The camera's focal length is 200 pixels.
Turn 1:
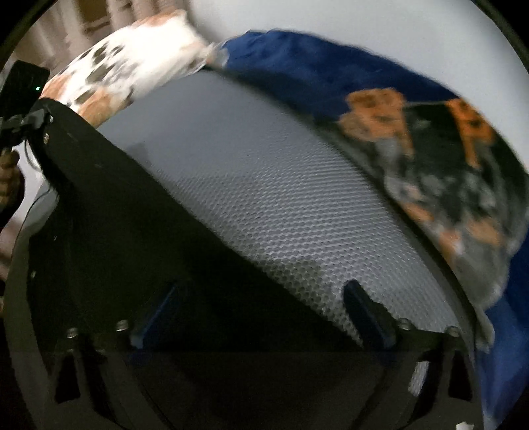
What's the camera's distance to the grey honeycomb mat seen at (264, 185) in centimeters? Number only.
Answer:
20.2
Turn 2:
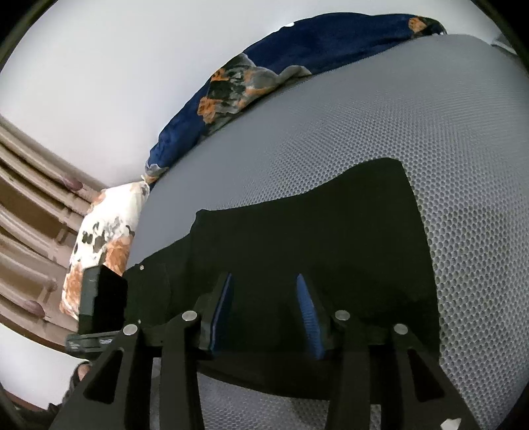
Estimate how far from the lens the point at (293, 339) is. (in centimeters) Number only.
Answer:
15.7
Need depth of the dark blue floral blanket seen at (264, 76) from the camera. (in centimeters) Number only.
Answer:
34.5
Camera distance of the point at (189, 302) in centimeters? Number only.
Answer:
26.1
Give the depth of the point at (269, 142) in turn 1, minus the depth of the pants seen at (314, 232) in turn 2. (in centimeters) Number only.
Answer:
3.6
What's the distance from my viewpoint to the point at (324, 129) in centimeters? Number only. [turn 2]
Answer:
25.1
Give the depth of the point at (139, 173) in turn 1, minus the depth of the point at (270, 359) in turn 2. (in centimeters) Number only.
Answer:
6.2
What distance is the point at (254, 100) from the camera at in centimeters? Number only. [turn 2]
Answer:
44.6
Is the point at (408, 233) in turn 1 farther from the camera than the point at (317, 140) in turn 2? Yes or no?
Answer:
No
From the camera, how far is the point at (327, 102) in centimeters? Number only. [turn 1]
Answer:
18.4
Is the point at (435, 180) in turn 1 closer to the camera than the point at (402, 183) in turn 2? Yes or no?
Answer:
Yes
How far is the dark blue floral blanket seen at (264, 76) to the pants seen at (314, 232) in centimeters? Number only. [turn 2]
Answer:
35.5
